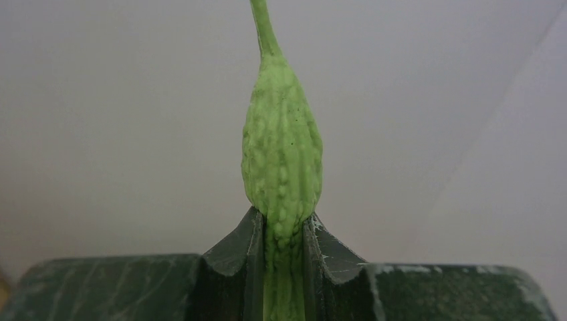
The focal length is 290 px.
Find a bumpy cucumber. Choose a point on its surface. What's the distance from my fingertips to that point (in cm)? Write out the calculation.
Where the fingertips would meet: pixel (285, 216), depth ~ 14.8 cm
Bumpy cucumber: pixel (281, 154), depth ~ 10.6 cm
Ahead = object depth - fingertip depth = 10.6 - 14.8 = -4.2 cm
Right of the fingertips ~ -0.1 cm
Down from the fingertips ~ -3.0 cm
Straight-line distance = sqrt(ahead**2 + right**2 + down**2) = sqrt((-4.2)**2 + (-0.1)**2 + (-3.0)**2) = 5.2 cm
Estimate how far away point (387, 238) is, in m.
0.461
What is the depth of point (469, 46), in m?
0.276
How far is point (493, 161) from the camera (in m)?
0.359
